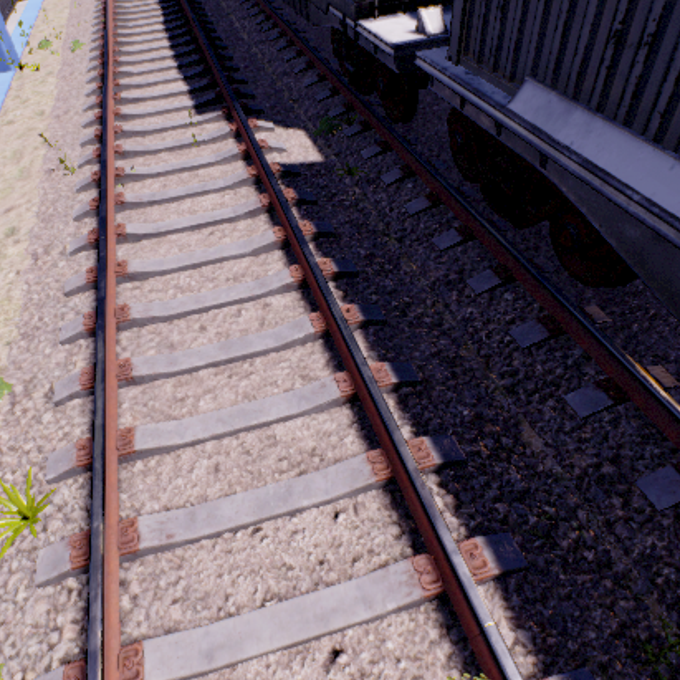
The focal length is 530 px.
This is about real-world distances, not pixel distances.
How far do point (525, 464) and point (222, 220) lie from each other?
4.24m

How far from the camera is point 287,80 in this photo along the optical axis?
9.80 m

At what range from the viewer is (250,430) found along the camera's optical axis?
4.24m

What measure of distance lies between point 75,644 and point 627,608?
3.31 m

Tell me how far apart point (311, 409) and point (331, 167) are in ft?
14.1

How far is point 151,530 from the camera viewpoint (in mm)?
3551

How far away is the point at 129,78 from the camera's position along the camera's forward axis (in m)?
10.1

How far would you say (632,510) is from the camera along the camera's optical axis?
12.6ft

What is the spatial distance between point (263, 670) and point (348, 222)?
4.64 metres

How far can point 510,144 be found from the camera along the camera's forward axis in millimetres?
5003

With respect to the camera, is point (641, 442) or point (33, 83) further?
point (33, 83)

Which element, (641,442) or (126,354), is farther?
(126,354)

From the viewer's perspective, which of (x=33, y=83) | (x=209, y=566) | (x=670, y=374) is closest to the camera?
(x=209, y=566)

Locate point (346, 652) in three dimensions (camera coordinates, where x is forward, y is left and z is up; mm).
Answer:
(3206, -17, -1791)

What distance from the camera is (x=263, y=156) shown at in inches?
268

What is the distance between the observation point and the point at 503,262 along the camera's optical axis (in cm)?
550

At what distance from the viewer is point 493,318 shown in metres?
5.13

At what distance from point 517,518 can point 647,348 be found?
204 cm

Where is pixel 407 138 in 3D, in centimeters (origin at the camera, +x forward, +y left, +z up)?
(758, -95, 293)

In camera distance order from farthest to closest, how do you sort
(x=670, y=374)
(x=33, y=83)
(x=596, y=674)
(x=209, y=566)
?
(x=33, y=83) → (x=670, y=374) → (x=209, y=566) → (x=596, y=674)

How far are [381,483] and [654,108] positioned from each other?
3107 millimetres

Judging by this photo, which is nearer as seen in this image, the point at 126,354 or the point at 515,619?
the point at 515,619

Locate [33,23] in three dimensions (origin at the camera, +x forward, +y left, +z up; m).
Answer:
(13.95, 8.88, 9.16)
